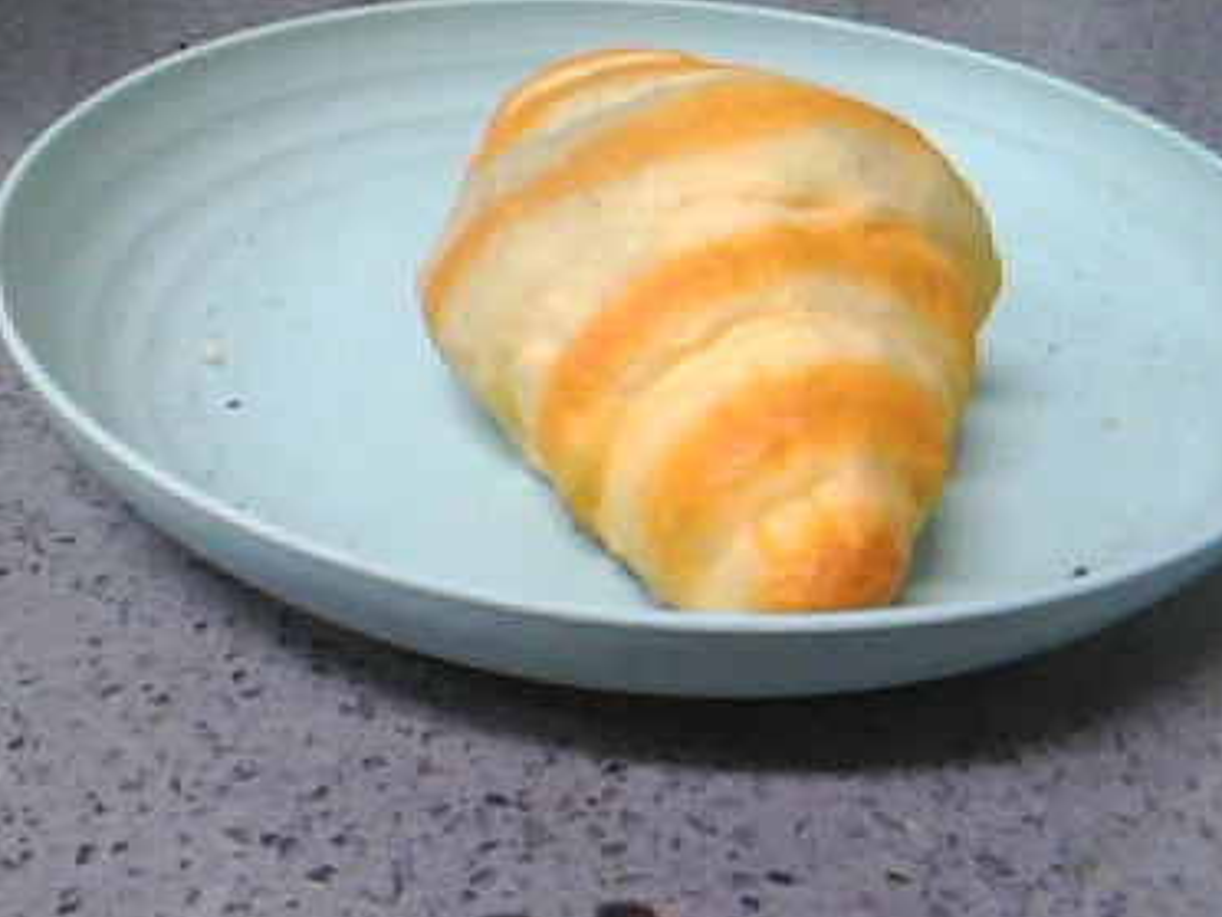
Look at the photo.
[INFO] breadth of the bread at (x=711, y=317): 8 cm.
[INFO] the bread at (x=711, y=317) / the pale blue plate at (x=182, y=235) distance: 11 cm.
